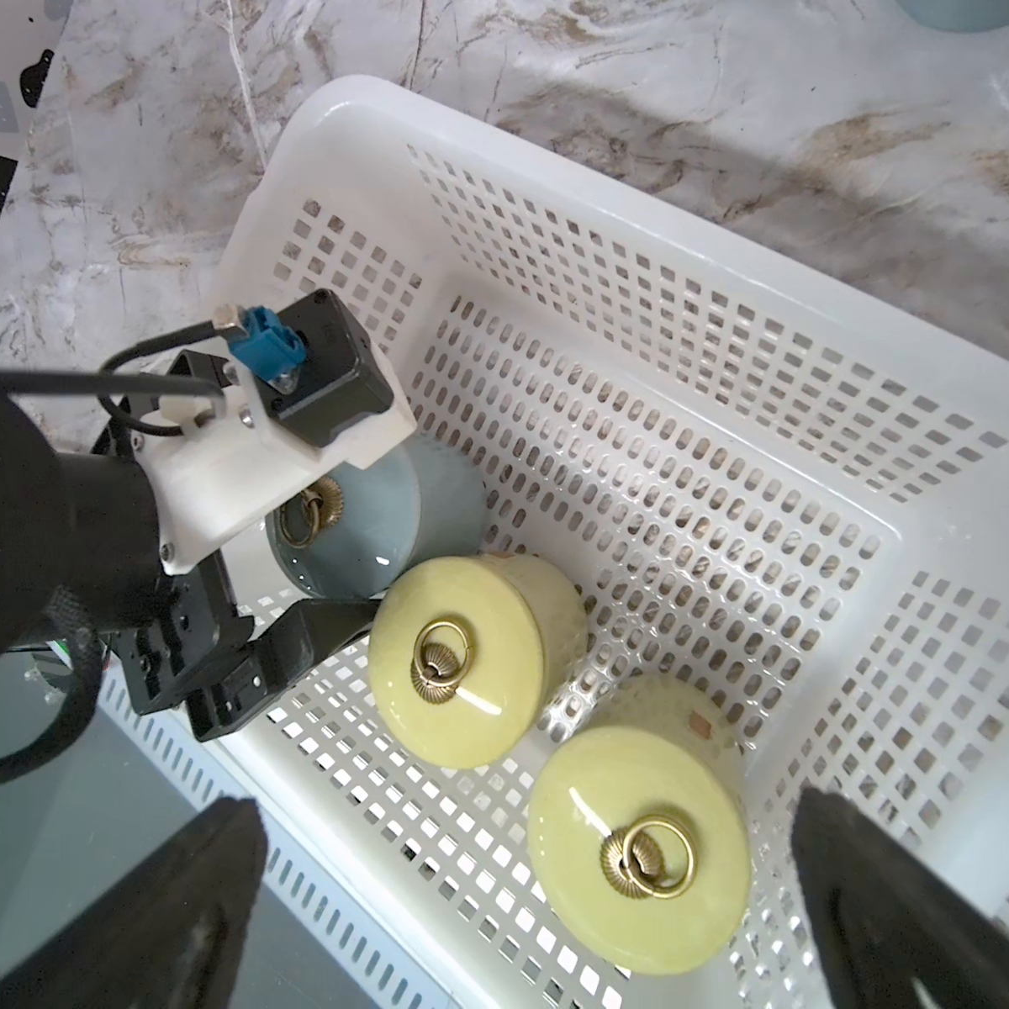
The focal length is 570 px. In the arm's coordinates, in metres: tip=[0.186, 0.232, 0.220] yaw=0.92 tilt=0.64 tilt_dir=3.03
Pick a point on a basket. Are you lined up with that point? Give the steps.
Basket: at (854, 530)
Going straight down, the gripper lands at: (679, 640)
Gap right in the picture ≈ 0.080 m
Gap up in the picture ≈ 0.052 m
Picture right, in the arm's axes = (cos(yaw), sin(yaw)) = (cos(0.92), sin(0.92)) = (0.606, 0.796)
Picture up, in the arm's axes = (-sin(yaw), cos(yaw)) = (-0.796, 0.606)
Move = gap right × picture right + gap up × picture up = 0.080 × (0.606, 0.796) + 0.052 × (-0.796, 0.606) = (0.007, 0.095) m
Target = tip + move = (0.186, 0.232) + (0.007, 0.095) = (0.193, 0.327) m
Length of the move = √(0.007² + 0.095²) = 0.095 m
Lined up (within 0.02 m)? 0.095 ≥ 0.02, so no
